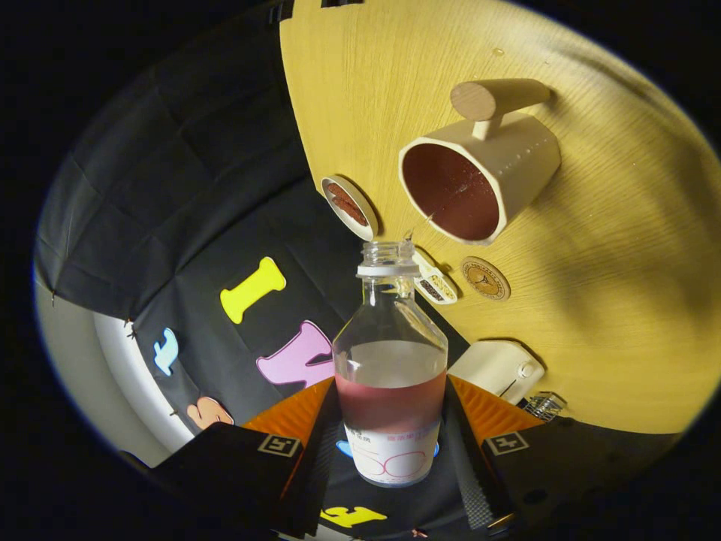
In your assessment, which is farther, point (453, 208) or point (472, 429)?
point (453, 208)

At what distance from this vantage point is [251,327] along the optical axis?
0.850m

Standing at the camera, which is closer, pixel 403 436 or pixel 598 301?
pixel 403 436

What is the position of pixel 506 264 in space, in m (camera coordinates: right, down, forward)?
(0.198, -0.011, 0.294)

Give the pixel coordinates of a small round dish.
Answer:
[349,207]

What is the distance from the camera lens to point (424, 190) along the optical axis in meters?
0.171

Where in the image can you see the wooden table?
[622, 301]

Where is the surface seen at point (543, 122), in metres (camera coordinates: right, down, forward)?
(0.137, -0.140, 0.117)

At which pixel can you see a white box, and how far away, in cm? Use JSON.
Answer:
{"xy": [498, 367], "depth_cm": 36.3}

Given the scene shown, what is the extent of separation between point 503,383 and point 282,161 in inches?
46.59

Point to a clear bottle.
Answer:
(389,330)

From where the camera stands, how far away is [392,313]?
0.364 feet

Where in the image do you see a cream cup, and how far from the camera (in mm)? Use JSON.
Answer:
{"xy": [520, 161], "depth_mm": 101}

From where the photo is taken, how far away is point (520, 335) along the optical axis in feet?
1.225

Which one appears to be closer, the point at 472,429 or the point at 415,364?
the point at 472,429

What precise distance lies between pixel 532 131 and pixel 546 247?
0.159 m

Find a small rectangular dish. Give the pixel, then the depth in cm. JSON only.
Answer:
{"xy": [435, 283], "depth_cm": 52.3}

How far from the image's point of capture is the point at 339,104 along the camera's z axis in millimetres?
332

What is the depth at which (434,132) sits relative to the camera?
0.369ft

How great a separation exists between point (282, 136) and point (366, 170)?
0.699m

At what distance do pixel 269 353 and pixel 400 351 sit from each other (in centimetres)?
83.4

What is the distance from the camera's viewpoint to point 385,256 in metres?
0.113

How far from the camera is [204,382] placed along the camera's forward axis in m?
0.807
